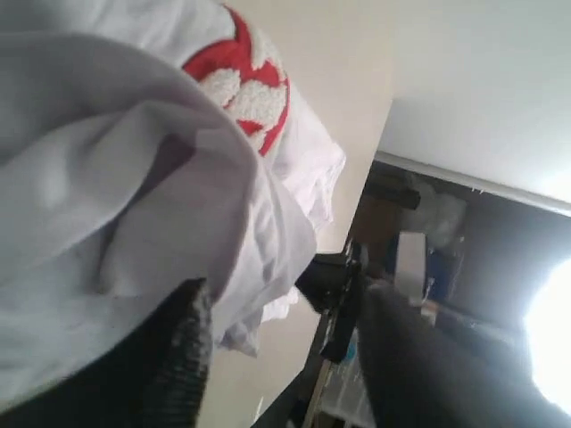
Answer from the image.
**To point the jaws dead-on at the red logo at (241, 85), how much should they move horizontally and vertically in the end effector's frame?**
1.9 centimeters to the left, 5.1 centimeters up

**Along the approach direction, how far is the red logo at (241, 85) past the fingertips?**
7.7 centimeters

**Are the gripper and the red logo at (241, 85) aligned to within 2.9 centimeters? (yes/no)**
no

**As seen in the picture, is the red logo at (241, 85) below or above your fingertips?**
above

